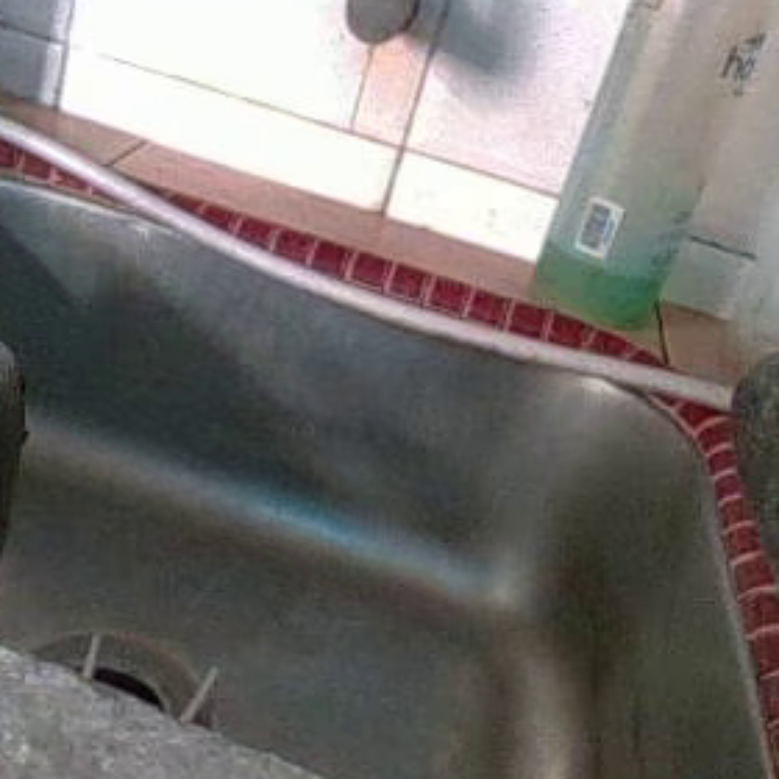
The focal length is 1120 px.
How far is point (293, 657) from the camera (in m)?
0.504
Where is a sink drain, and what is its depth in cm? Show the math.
Position in the image: (137, 666)
Edge pixels: (57, 640), (210, 698)
Size in the image = √((210 − 57)² + (698 − 640)²) = 164 px
True size ≈ 7.1 cm
Distance = focal length × true size ÷ size in the image = 1120 × 7.1 ÷ 164 = 48.5 cm
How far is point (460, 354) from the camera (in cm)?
51.3
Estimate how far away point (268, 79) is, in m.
0.594
